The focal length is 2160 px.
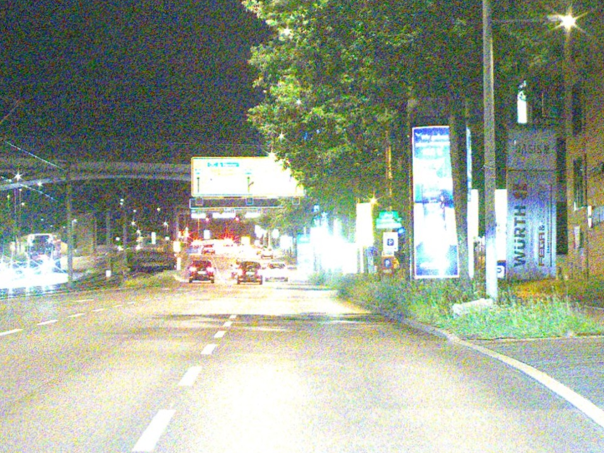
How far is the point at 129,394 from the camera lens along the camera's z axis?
18.7m

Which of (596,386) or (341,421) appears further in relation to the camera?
(596,386)

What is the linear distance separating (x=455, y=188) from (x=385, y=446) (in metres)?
34.8

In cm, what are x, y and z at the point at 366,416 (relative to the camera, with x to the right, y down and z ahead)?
(50, 145, 1651)

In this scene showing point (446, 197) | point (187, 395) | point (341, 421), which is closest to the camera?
point (341, 421)

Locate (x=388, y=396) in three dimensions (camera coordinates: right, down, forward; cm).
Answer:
(74, 145, 1846)

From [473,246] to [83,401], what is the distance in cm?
3158

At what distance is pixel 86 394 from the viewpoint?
741 inches

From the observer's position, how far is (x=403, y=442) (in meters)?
14.6

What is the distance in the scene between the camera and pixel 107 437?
14.9 metres

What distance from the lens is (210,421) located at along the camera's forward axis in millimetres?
16054

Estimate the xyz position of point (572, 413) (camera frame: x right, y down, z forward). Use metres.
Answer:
(2.10, 1.44, 16.67)

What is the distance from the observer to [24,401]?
17856 mm

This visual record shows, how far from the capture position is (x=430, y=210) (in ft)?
190

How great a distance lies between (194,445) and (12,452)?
1.31 m

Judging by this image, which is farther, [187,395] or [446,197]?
[446,197]

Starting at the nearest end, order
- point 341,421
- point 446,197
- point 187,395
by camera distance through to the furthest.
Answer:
point 341,421
point 187,395
point 446,197

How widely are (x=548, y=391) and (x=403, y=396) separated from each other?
4.85 feet

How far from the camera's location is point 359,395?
18451mm

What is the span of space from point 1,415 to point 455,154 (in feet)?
108

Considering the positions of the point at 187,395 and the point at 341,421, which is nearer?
the point at 341,421

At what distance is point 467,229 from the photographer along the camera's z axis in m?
48.9

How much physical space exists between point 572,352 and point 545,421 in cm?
843
